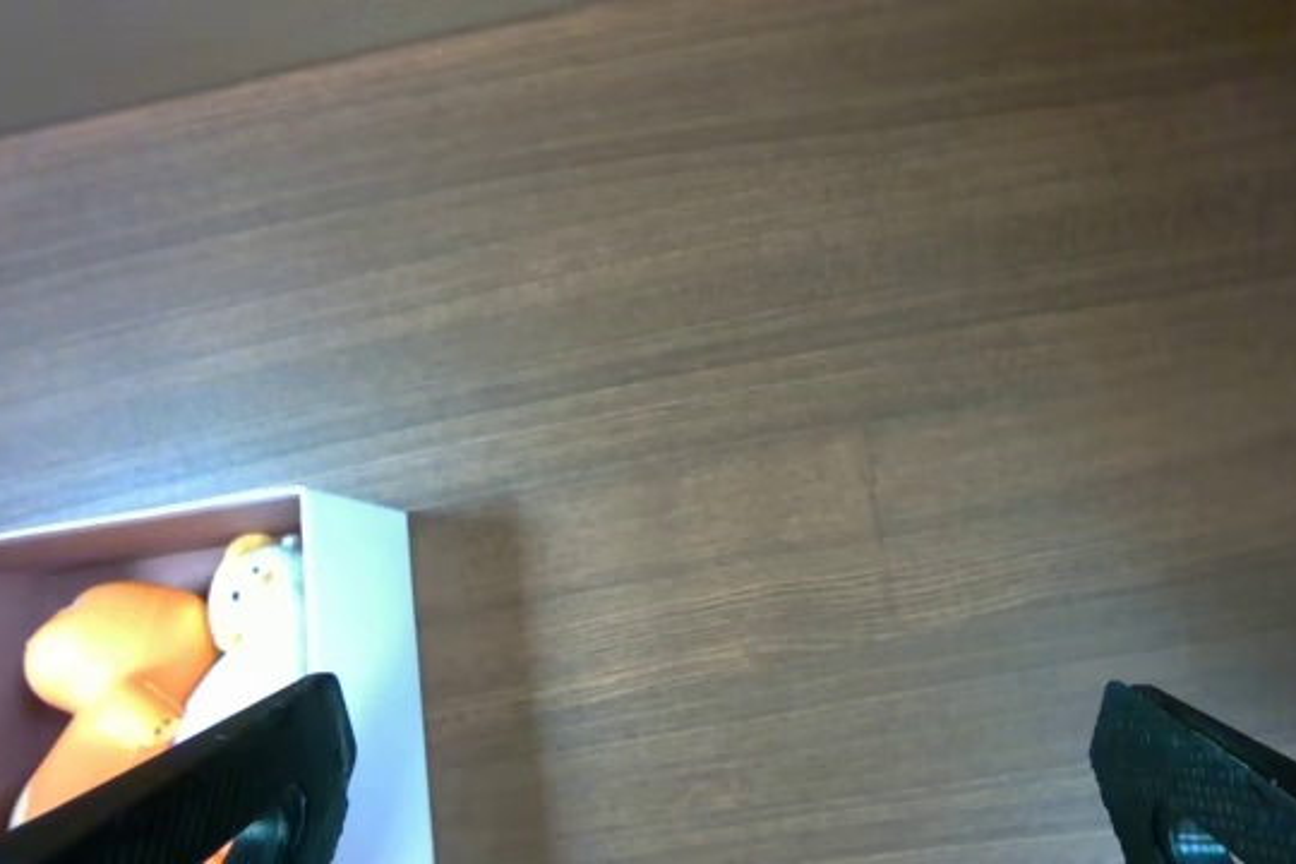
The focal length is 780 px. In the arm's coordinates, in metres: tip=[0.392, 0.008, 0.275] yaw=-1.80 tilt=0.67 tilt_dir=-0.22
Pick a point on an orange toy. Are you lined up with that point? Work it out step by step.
Orange toy: pixel (121, 656)
Where the gripper would land, going straight down: (748, 644)
Offset right in the picture ≈ -0.265 m
Offset up in the picture ≈ -0.006 m
Picture right, in the arm's axes = (cos(yaw), sin(yaw)) = (cos(-1.80), sin(-1.80)) = (-0.227, -0.974)
Picture up, in the arm's axes = (-sin(yaw), cos(yaw)) = (0.974, -0.227)
Move = offset right · picture right + offset up · picture up = -0.265 · (-0.227, -0.974) + (-0.006) · (0.974, -0.227) = (0.054, 0.259) m
Goal = tip + move = (0.392, 0.008) + (0.054, 0.259) = (0.446, 0.267) m
Length of the move = √(0.054² + 0.259²) = 0.265 m
Lined up (within 0.02 m)? 0.265 ≥ 0.02, so no
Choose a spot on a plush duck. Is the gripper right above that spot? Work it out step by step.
Plush duck: pixel (255, 586)
Where the gripper would land, going straight down: (748, 644)
Offset right in the picture ≈ -0.222 m
Offset up in the picture ≈ 0.024 m
Picture right, in the arm's axes = (cos(yaw), sin(yaw)) = (cos(-1.80), sin(-1.80)) = (-0.227, -0.974)
Picture up, in the arm's axes = (-sin(yaw), cos(yaw)) = (0.974, -0.227)
Move = offset right · picture right + offset up · picture up = -0.222 · (-0.227, -0.974) + 0.024 · (0.974, -0.227) = (0.074, 0.211) m
Goal = tip + move = (0.392, 0.008) + (0.074, 0.211) = (0.466, 0.219) m
Length of the move = √(0.074² + 0.211²) = 0.224 m
Lined up (within 0.02 m)? 0.224 ≥ 0.02, so no
